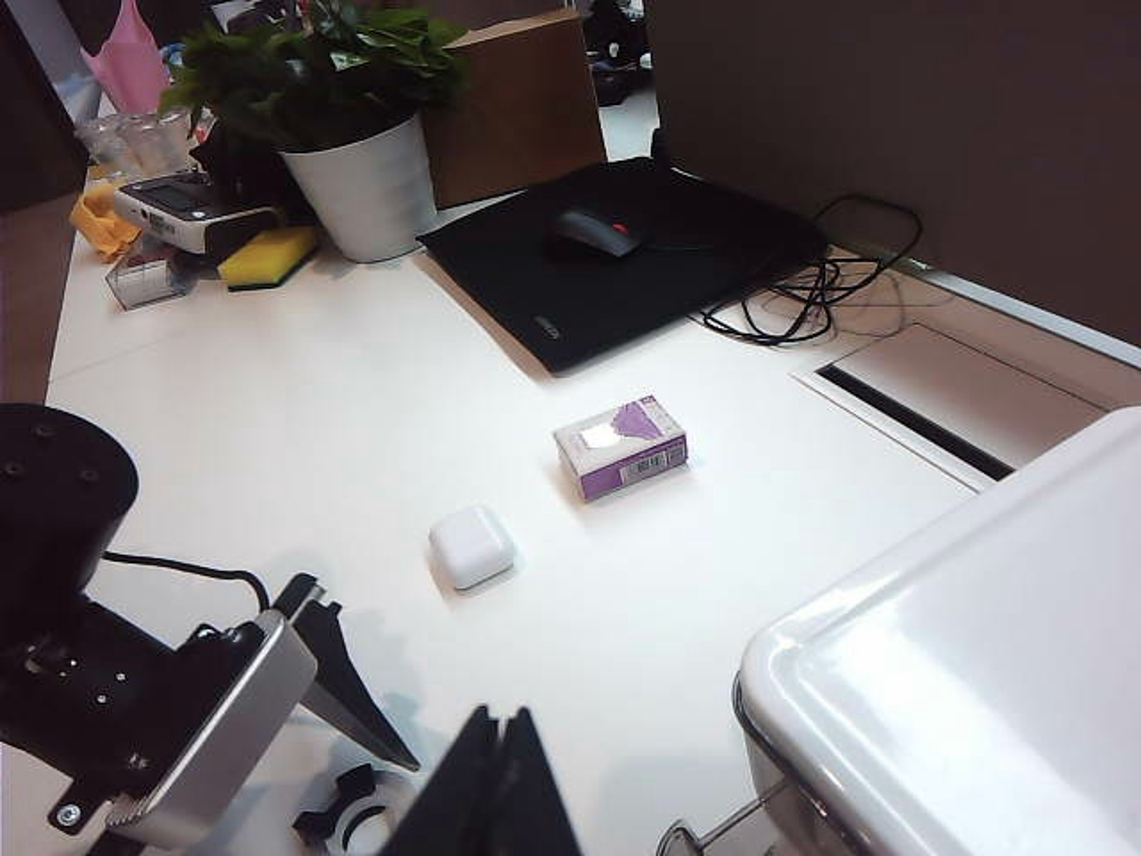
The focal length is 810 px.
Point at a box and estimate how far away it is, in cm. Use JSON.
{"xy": [628, 444], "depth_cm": 51.4}
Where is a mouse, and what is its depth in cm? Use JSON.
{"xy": [580, 227], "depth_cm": 75.1}
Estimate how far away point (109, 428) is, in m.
0.741
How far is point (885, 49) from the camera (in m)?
0.564
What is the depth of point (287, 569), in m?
0.532
